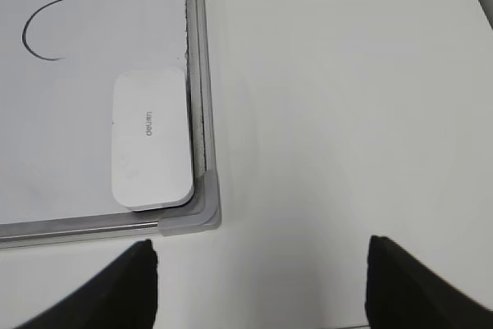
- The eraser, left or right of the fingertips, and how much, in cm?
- left 8.4 centimeters
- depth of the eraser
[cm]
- 32.3 centimeters
